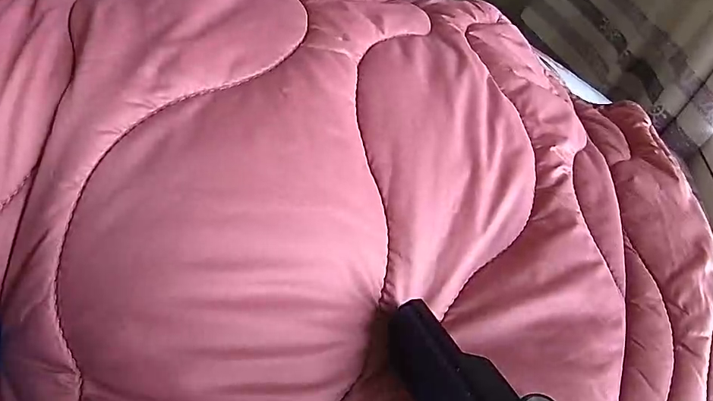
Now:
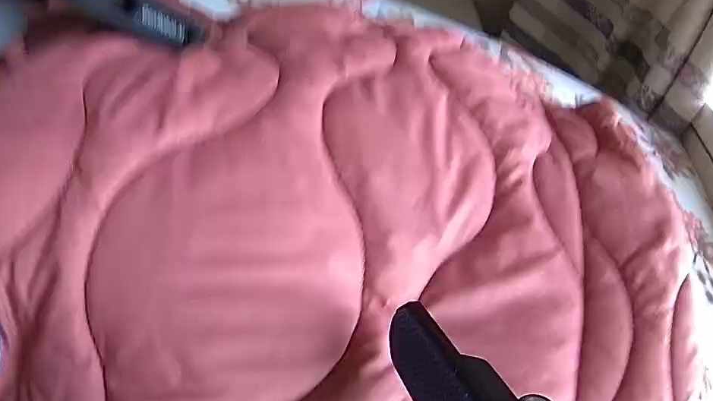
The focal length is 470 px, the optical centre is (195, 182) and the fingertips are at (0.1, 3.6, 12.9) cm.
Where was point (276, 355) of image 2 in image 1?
[284, 372]
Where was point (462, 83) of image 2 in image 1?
[502, 63]
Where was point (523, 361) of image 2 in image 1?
[561, 388]
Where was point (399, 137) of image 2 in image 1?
[441, 113]
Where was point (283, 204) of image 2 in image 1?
[307, 182]
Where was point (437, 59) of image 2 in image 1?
[475, 34]
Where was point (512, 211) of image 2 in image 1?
[552, 215]
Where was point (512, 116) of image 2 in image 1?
[555, 106]
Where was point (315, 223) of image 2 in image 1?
[343, 209]
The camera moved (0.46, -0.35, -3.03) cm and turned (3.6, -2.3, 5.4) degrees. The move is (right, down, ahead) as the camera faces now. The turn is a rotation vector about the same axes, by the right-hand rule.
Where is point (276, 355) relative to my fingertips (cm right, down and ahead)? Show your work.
Match in image 1: (284, 372)
Lens distortion: noticeable, but triangulation still works here
Corrected for the turn = (284, 372) rotated by (-3.6, 2.3, -5.4) degrees = (326, 399)
Disparity in x = 326 - 276 = 50 px
Pixels from centre = 326 - 195 = 131 px
Depth = (focal length * move right - pixels from centre * move ahead) / disparity = (470 * 0.46 - 131 * (-3.03)) / 50 = (216.2 - (-396.93)) / 50 = 613.13 / 50 = 12.3 cm
Right of the camera ~ 2.3 cm
Down from the camera ~ 4.8 cm
From the fingertips = (right, down, depth) - fingertips = (2.3, 4.8, 12.3) - (0.1, 3.6, 12.9) = (2.2, 1.2, -0.6) cm
Between the fingers? maybe
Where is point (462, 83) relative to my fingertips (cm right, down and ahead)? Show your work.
Match in image 1: (502, 63)
Lens distortion: too large to triangulate
Estimated depth ~ 18.3 cm
Right of the camera ~ 12.0 cm
Down from the camera ~ -4.4 cm
From the fingertips = (right, down, depth) - fingertips = (12.0, -4.4, 18.3) - (0.1, 3.6, 12.9) = (11.9, -8.0, 5.4) cm
Between the fingers? no
